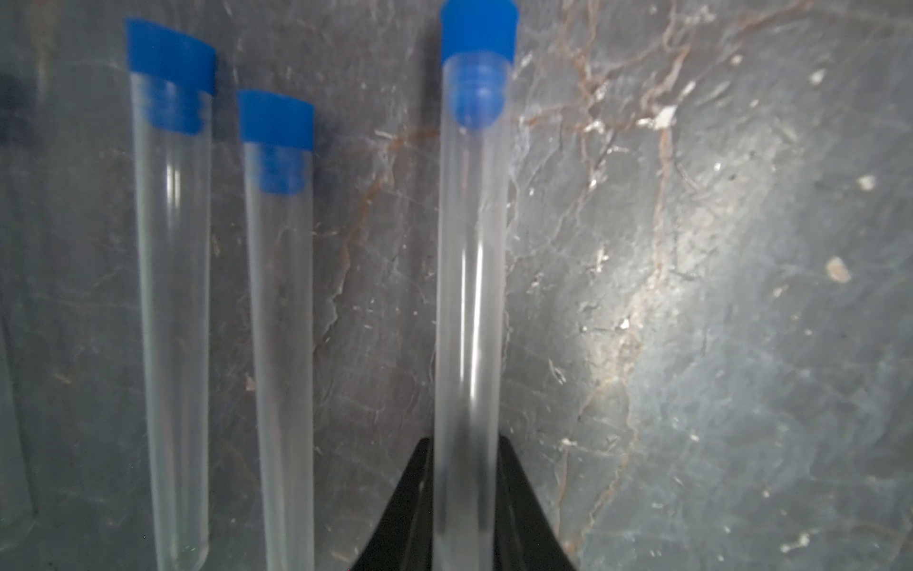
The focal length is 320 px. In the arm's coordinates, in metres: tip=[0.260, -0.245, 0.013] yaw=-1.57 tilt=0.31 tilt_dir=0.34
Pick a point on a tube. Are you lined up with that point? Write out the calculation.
Tube: pixel (480, 22)
Where the gripper would land: (462, 457)
Error right in the picture: about 0.005 m
Error up in the picture: about 0.103 m
Picture right, in the arm's axes = (cos(yaw), sin(yaw)) = (cos(-1.57), sin(-1.57)) = (0.001, -1.000)
Picture up, in the arm's axes = (-sin(yaw), cos(yaw)) = (1.000, 0.001)
Move = error right * picture right + error up * picture up = 0.005 * (0.001, -1.000) + 0.103 * (1.000, 0.001) = (0.103, -0.005) m
Goal = tip + move = (0.260, -0.245) + (0.103, -0.005) = (0.363, -0.250) m
Length of the move = sqrt(0.103^2 + (-0.005)^2) = 0.103 m
Lined up (within 0.02 m)? 0.103 >= 0.02, so no
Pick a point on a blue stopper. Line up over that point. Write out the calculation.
Blue stopper: pixel (169, 56)
Where the gripper would land: (462, 457)
Error right in the picture: about -0.069 m
Error up in the picture: about 0.101 m
Picture right, in the arm's axes = (cos(yaw), sin(yaw)) = (cos(-1.57), sin(-1.57)) = (0.001, -1.000)
Picture up, in the arm's axes = (-sin(yaw), cos(yaw)) = (1.000, 0.001)
Move = error right * picture right + error up * picture up = -0.069 * (0.001, -1.000) + 0.101 * (1.000, 0.001) = (0.101, 0.069) m
Goal = tip + move = (0.260, -0.245) + (0.101, 0.069) = (0.361, -0.176) m
Length of the move = sqrt(0.101^2 + 0.069^2) = 0.122 m
Lined up to begin with (within 0.02 m)? 0.122 >= 0.02, so no
